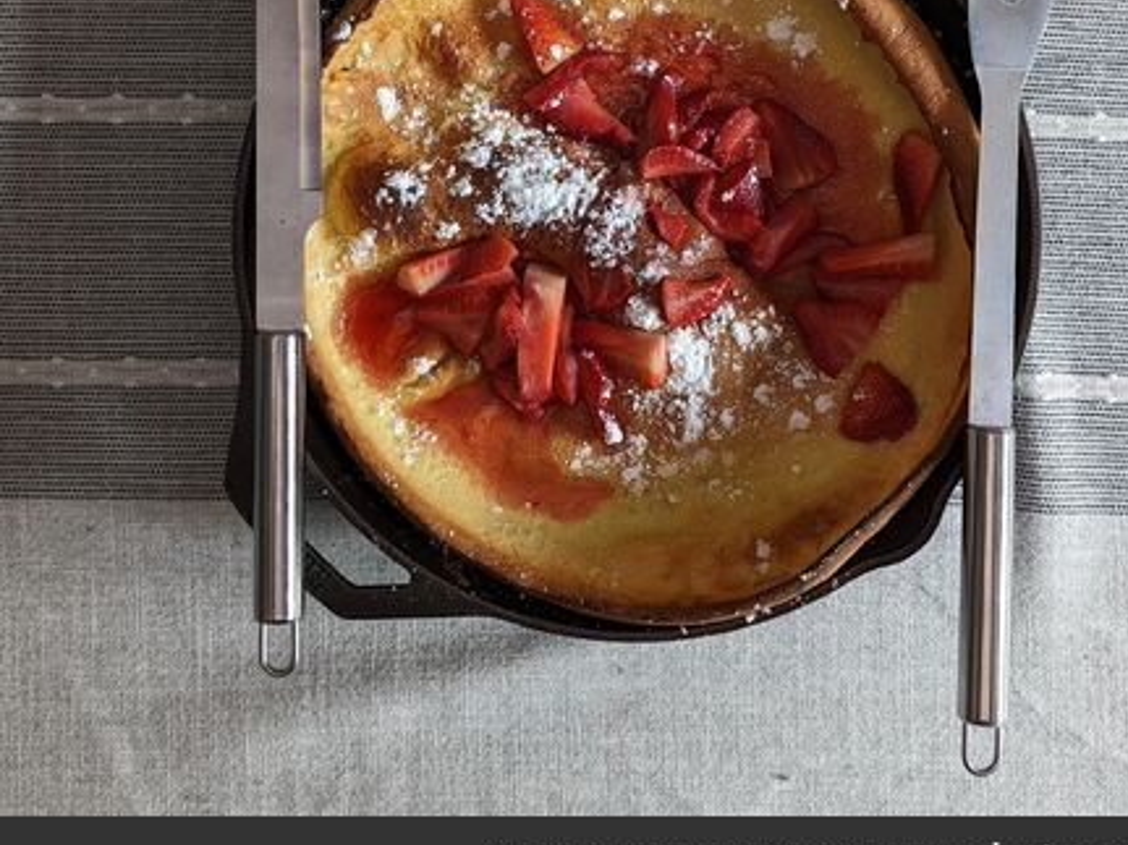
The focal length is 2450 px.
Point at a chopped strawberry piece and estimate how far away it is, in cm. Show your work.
Location: (540, 330)
Edges: (532, 401), (545, 265)
Span in pixels = √((545 − 532)² + (401 − 265)²) = 137 px
Real span ≈ 5.2 cm
Distance from the camera = focal length × real span / span in pixels = 2450 × 5.2 / 137 = 93.0 cm
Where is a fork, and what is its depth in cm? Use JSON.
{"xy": [993, 296], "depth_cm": 88.5}
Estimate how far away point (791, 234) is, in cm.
93.2
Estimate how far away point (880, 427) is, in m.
0.94
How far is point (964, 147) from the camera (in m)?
0.92
